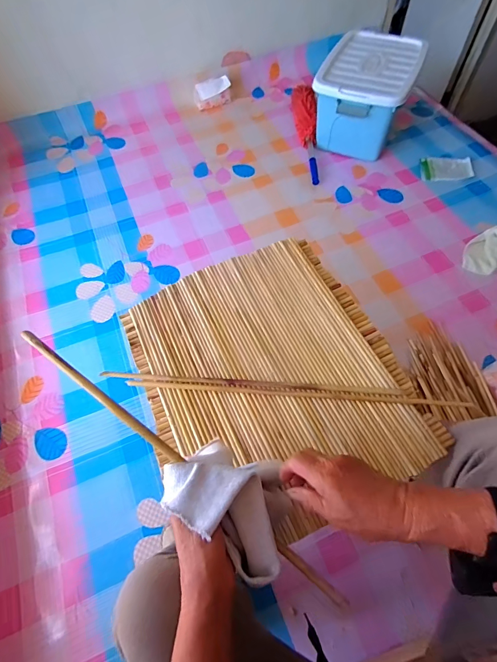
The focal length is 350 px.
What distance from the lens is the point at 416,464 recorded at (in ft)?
1.763

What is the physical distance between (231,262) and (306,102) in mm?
923

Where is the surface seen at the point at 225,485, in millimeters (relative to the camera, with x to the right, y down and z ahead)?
(-24, 158, 362)

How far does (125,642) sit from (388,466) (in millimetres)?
398

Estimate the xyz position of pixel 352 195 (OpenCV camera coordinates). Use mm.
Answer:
(350, -457, 1188)

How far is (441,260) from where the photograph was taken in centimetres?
104.0

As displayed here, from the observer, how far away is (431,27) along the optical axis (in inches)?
74.12

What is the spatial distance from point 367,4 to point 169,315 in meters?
1.532

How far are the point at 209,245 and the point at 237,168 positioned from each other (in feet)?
1.139

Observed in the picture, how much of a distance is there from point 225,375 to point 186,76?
4.864 ft

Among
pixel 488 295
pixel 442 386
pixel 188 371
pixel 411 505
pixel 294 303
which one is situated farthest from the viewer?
pixel 488 295

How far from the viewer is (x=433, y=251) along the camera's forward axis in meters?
1.047

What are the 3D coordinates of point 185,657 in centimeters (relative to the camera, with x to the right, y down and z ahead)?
(-5.2, 26.9, 29.2)

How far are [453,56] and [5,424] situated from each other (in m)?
2.509

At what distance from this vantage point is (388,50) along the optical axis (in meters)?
1.149

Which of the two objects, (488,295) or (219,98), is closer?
(488,295)

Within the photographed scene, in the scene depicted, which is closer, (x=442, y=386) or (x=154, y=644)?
(x=154, y=644)

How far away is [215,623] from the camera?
0.310 m

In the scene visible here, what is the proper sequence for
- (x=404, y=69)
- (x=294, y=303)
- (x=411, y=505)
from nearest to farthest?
(x=411, y=505), (x=294, y=303), (x=404, y=69)

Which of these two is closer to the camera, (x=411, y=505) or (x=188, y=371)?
(x=411, y=505)

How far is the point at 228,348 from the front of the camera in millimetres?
642

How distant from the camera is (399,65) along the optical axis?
1111 mm

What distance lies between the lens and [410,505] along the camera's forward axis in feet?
1.041
